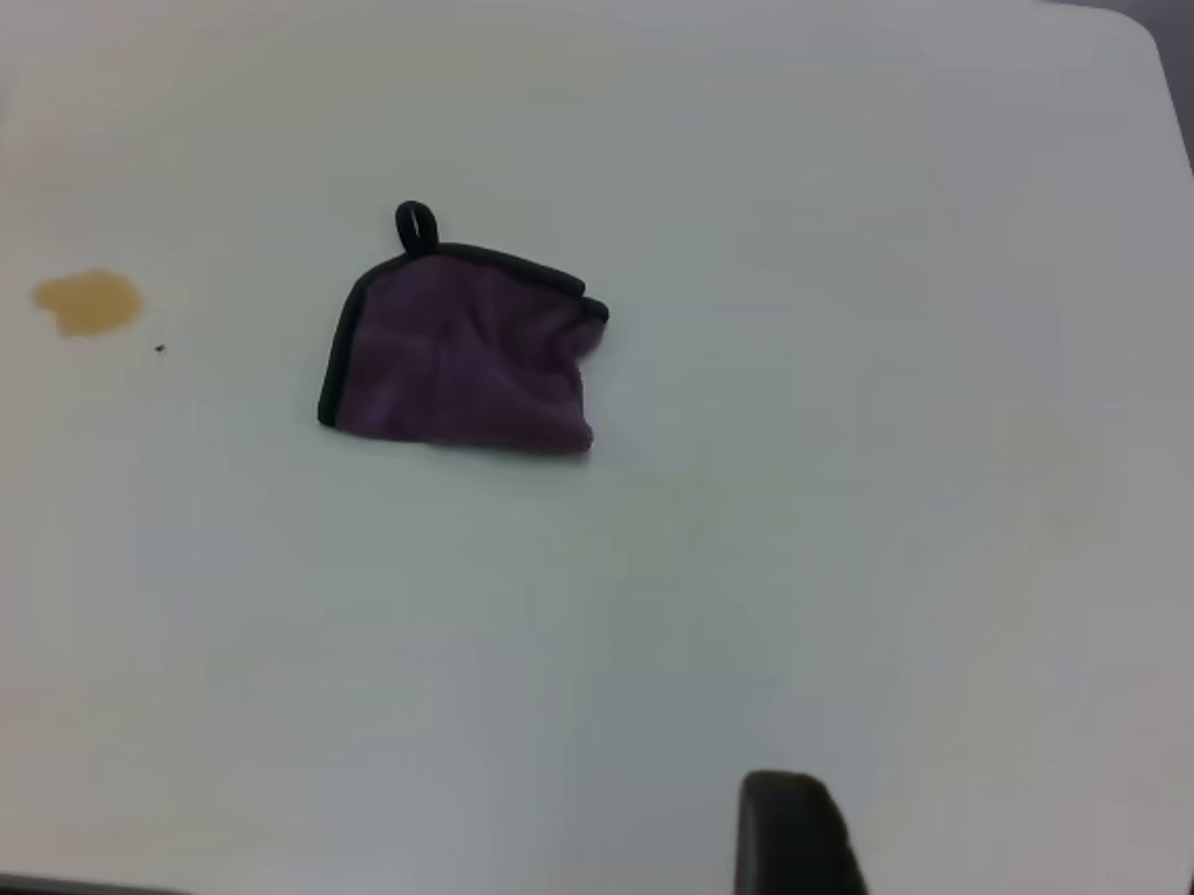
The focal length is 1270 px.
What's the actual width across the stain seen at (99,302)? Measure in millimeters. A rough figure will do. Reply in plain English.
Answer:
roughly 40 mm
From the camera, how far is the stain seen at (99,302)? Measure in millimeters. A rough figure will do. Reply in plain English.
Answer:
Approximately 591 mm.
